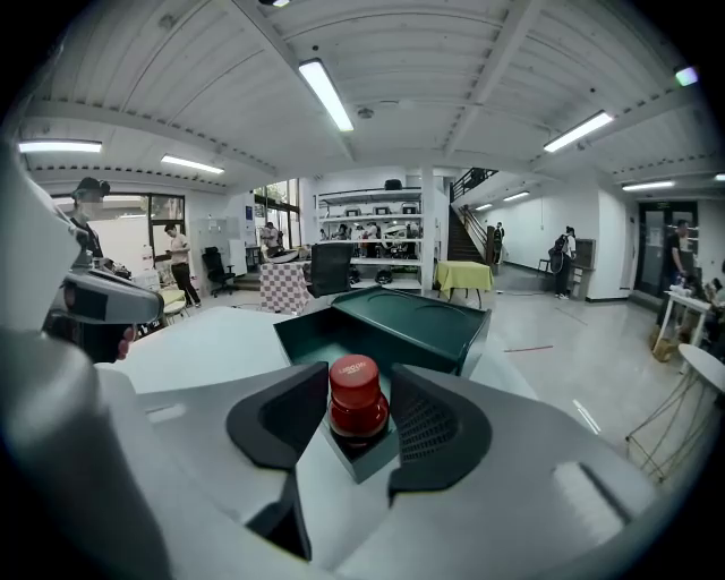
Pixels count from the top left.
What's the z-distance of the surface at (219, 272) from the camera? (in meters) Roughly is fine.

Depth: 3.61 m.

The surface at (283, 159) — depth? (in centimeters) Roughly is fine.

Approximately 301 cm.

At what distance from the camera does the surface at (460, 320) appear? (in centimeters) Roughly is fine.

Around 23 cm.

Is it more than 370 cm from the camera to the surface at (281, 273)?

Nope

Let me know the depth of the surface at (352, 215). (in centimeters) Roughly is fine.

Looks like 311 cm.

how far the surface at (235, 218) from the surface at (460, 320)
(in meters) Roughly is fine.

roughly 5.66 m

